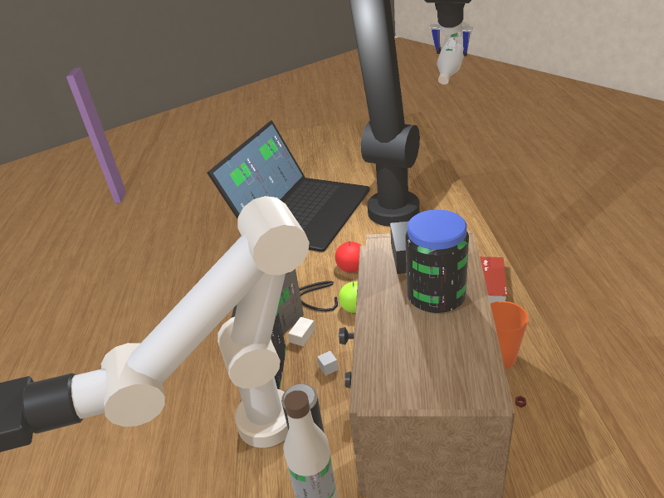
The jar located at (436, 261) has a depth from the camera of 29.3 in.
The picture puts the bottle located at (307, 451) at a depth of 27.9 in.
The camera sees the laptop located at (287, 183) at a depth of 60.8 in.
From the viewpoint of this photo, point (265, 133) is 59.5 in away.
